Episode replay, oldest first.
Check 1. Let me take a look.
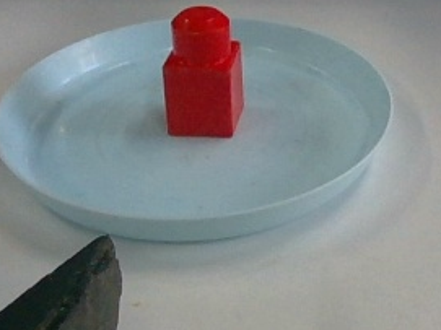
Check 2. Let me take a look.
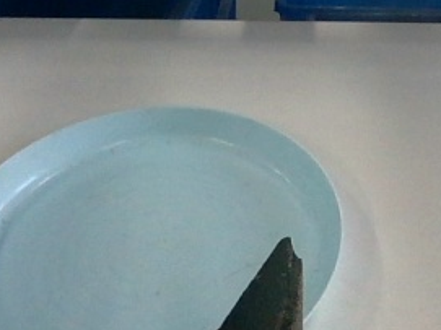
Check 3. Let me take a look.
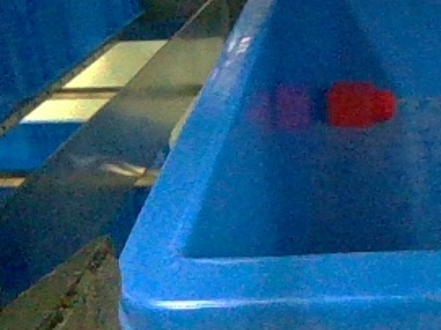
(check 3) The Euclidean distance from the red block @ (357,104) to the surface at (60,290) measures 0.519 metres.
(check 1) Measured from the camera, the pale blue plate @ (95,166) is 0.316 metres away.
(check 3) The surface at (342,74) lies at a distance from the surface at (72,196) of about 0.273 metres.
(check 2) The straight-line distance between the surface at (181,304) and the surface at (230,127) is 0.119 metres.
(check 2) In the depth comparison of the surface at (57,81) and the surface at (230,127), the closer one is the surface at (230,127).
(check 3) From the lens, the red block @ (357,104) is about 0.581 metres away.
